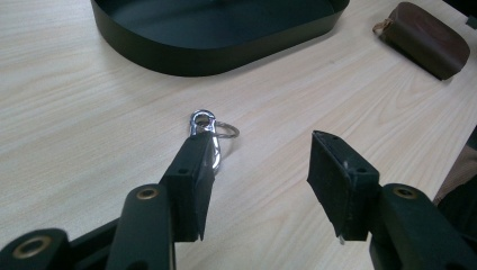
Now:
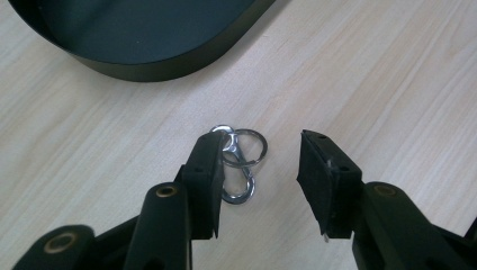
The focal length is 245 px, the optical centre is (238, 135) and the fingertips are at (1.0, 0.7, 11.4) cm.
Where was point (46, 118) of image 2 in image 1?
[57, 67]
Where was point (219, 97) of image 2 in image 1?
[208, 97]
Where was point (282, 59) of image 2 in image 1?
[262, 89]
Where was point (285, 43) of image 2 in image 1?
[265, 81]
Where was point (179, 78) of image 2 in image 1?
[180, 76]
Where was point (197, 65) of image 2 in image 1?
[197, 72]
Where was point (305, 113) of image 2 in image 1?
[272, 127]
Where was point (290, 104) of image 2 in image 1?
[262, 118]
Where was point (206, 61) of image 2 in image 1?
[204, 72]
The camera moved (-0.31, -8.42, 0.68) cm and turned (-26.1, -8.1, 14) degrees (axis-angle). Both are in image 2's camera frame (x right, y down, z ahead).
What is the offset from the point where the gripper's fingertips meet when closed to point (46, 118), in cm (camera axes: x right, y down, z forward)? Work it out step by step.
Same point in image 1: (57, 67)
Lens distortion: small
With the camera's turn undone = (57, 67) rotated by (26.1, 8.1, -14) degrees = (49, -11)
Shift in y = -11 - 118 = -129 px
Pixels from centre = -11 - 135 = -146 px
Depth = (focal length × move down - pixels from centre × move ahead) / shift = (245 × (-8.42) - (-146) × 0.68) / (-129) = (-2062.9 - (-99.28)) / (-129) = -1963.62 / (-129) = 15.2 cm
Right of the camera ≈ -12.1 cm
Down from the camera ≈ -1.0 cm
From the fingertips = (right, down, depth) - fingertips = (-12.1, -1.0, 15.2) - (1.0, 0.7, 11.4) = (-13.1, -1.7, 3.8) cm
If I closed now, would that point be between the fingertips? no
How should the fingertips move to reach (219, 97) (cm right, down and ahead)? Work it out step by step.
Same point in image 1: (208, 97)
Lens distortion: small
With the camera's turn undone = (208, 97) rotated by (26.1, 8.1, -14) degrees = (215, -27)
Shift in y = -27 - 97 = -124 px
Pixels from centre = -27 - 135 = -162 px
Depth = (focal length × move down - pixels from centre × move ahead) / shift = (245 × (-8.42) - (-162) × 0.68) / (-124) = (-2062.9 - (-110.16)) / (-124) = -1952.74 / (-124) = 15.7 cm
Right of the camera = (x - centre x) × depth / focal length = (219 - 238) × 15.7 / 245 = -1.2 cm
Down from the camera = (y - centre y) × depth / focal length = (97 - 135) × 15.7 / 245 = -2.4 cm
From the fingertips = (right, down, depth) - fingertips = (-1.2, -2.4, 15.7) - (1.0, 0.7, 11.4) = (-2.2, -3.1, 4.3) cm
If I closed now, would that point be between the fingertips? no
